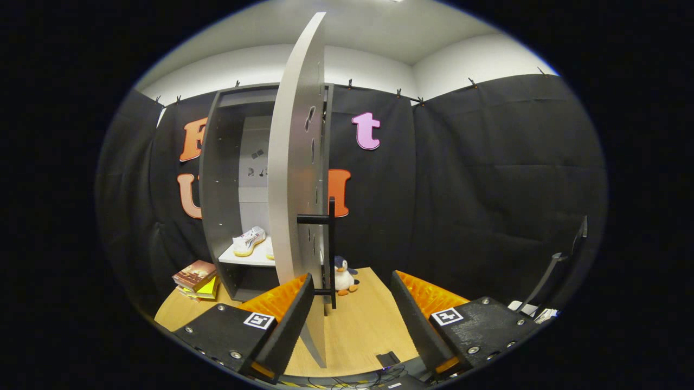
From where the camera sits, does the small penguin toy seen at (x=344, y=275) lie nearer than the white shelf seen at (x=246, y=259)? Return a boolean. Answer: false
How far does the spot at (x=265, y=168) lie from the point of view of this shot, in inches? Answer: 26.6in
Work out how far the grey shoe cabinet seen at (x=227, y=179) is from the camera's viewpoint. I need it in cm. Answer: 53.1cm
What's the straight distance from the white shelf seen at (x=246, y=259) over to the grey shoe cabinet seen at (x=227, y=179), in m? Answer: 0.336m
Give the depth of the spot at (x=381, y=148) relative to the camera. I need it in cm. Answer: 102.8cm
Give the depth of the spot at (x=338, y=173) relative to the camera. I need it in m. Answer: 0.984m
